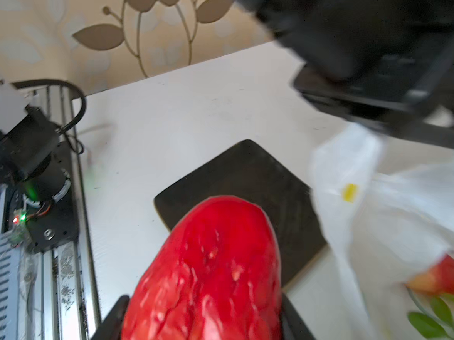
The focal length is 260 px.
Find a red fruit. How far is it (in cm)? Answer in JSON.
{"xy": [203, 276], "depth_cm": 7.7}
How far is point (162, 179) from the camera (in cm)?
43.9
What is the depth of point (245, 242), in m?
0.086
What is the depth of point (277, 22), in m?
0.117
